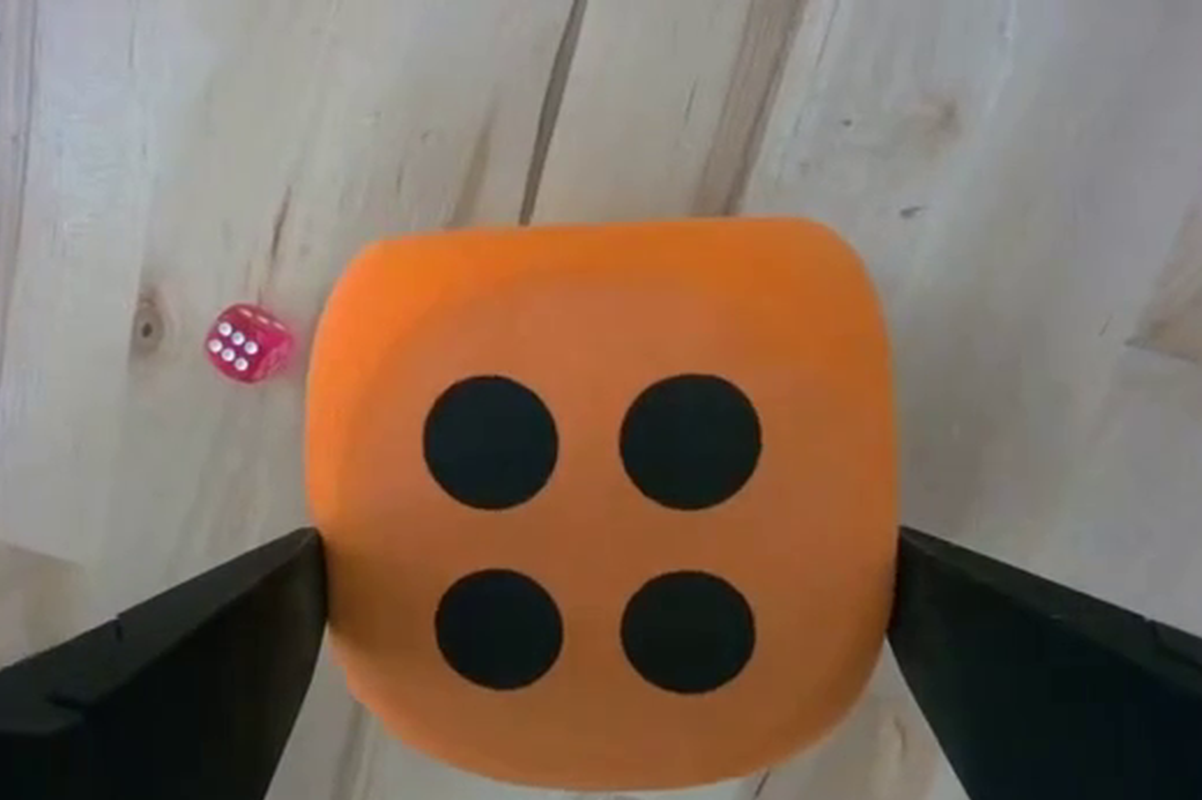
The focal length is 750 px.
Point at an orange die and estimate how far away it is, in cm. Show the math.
Pixel: (602, 454)
Edges: (316, 520), (894, 494)
Apparent span = √((894 - 316)² + (520 - 494)²) = 579 px
Actual span ≈ 7.7 cm
Depth = focal length · actual span / apparent span = 750 · 7.7 / 579 = 10.0 cm
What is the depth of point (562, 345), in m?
0.095
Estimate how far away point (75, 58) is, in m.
0.168
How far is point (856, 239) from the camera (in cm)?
15.9
